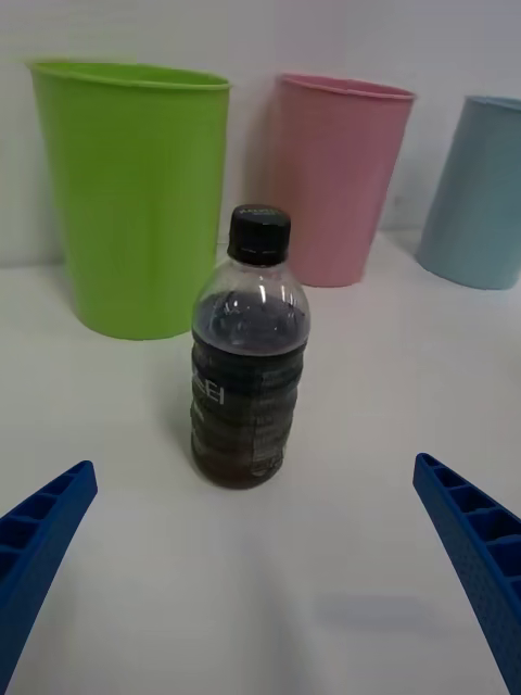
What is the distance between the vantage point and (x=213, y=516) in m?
0.27

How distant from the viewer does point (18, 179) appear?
1.539 feet

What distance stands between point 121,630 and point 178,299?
27.2 centimetres

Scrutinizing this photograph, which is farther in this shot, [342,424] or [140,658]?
[342,424]

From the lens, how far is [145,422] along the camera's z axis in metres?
0.33

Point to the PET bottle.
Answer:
(250, 358)

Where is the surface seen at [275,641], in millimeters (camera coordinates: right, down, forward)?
(8, 149, 217)

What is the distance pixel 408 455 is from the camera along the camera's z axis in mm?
323

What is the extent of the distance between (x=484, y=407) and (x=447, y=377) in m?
0.05

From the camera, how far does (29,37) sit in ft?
1.34

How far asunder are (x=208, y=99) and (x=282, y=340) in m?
0.21

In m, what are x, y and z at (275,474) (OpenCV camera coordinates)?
(0.011, 0.087, 0.299)

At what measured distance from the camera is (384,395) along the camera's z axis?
1.248 feet

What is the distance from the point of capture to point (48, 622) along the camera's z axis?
0.702 feet

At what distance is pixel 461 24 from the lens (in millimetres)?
587

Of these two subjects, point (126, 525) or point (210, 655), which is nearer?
point (210, 655)

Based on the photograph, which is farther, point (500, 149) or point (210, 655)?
point (500, 149)

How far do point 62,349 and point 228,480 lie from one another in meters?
0.22
